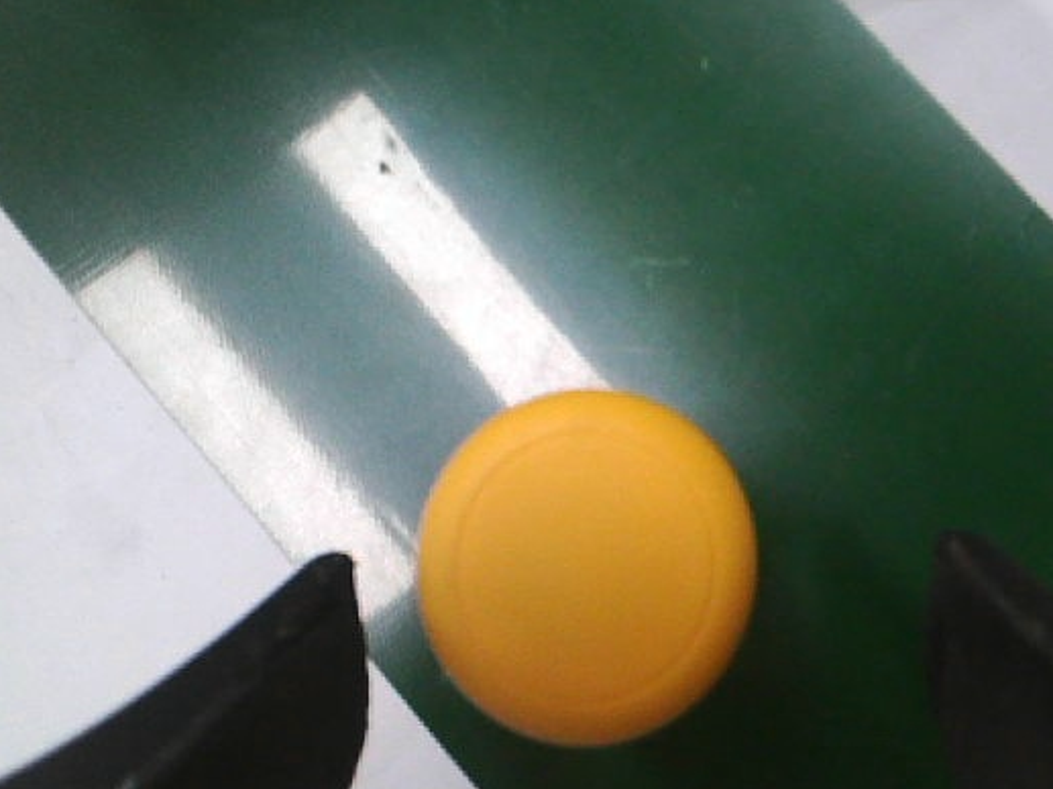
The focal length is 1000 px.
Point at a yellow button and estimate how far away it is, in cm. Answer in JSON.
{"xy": [589, 535], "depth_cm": 11.7}
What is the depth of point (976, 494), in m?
0.18
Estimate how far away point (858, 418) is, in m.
0.19
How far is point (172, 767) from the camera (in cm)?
7.3
